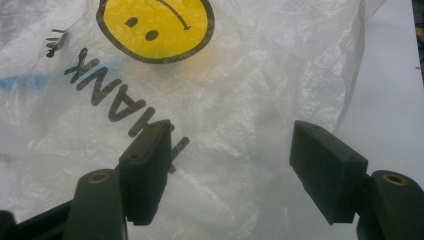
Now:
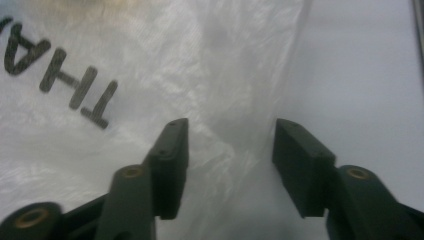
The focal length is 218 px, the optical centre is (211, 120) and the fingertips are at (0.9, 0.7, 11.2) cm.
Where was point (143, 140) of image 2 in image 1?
[200, 183]
